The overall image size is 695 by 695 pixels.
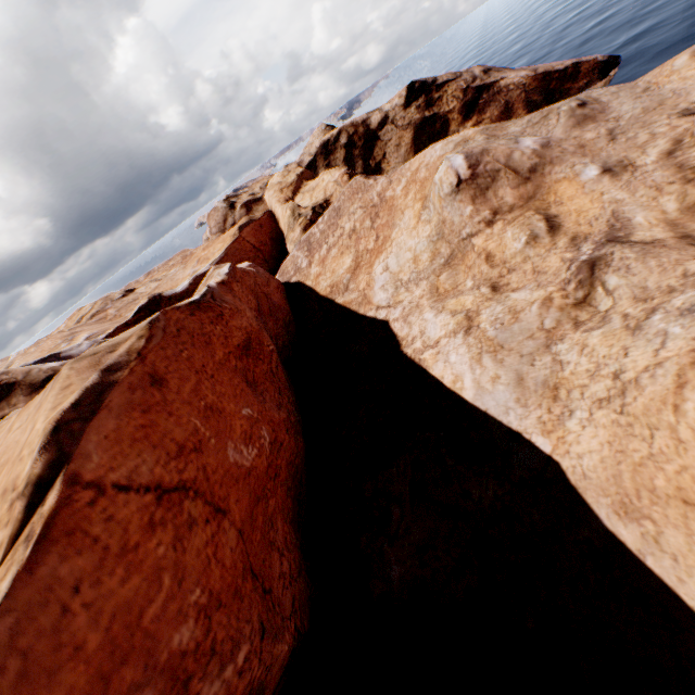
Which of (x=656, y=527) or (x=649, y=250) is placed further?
(x=649, y=250)

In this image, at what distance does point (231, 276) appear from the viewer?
1566 centimetres

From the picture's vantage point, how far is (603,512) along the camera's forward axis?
25.7 feet

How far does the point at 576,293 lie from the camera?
1101 centimetres

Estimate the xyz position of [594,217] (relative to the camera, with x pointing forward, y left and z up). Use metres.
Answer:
(12.07, -8.58, 4.51)

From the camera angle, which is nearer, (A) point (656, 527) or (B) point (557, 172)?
(A) point (656, 527)

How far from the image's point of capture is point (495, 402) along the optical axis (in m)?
10.8

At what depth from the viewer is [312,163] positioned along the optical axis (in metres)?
45.7

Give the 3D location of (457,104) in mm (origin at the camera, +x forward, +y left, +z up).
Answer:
(39812, -12628, 27807)

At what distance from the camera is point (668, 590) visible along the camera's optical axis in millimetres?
6848

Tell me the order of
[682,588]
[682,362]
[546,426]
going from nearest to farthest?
[682,588] → [682,362] → [546,426]

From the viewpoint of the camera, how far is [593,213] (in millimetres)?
12234

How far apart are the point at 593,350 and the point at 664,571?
5.04 metres

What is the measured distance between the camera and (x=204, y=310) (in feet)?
35.2

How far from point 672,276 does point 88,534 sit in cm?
1346

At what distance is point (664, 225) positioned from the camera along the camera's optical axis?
1066 cm

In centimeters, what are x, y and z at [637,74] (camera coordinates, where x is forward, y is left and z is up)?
(3266, -2730, 2567)

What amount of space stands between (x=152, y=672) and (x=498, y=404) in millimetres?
9798

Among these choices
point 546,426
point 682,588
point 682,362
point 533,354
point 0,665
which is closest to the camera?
point 0,665

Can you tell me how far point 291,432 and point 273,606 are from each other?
5400 mm

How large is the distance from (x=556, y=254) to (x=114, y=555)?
14138 millimetres

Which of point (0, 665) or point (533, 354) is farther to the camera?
point (533, 354)

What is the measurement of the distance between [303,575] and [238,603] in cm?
415
